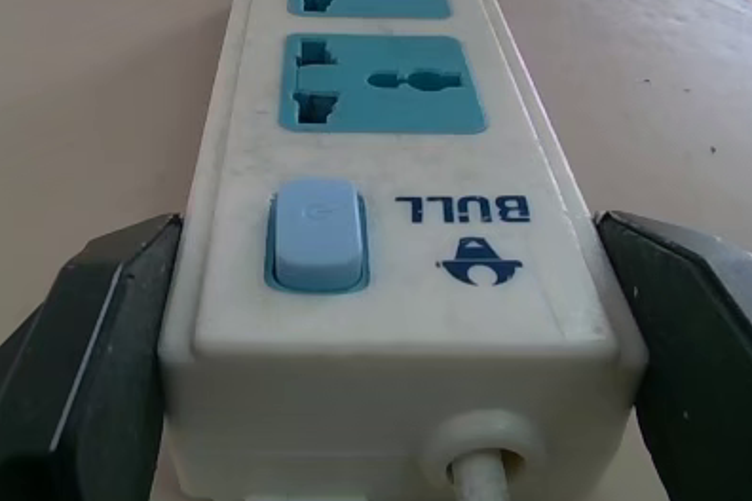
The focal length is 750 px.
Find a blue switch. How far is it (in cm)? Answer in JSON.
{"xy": [319, 241], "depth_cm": 9.0}
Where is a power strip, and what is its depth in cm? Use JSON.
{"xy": [395, 302], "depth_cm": 8.6}
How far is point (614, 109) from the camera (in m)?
0.187
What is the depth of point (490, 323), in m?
0.084
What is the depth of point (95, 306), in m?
0.073
